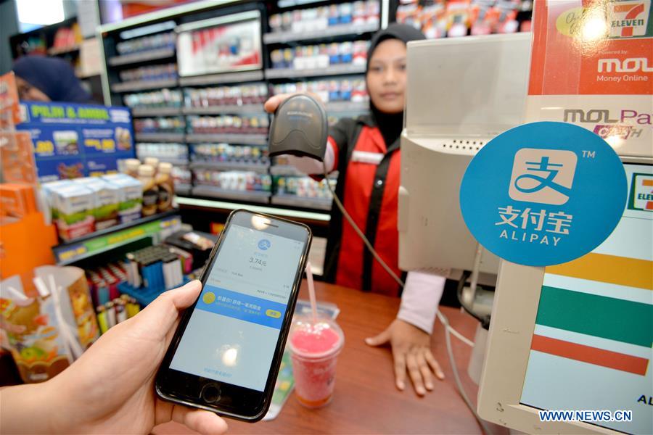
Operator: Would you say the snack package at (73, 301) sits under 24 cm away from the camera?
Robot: no
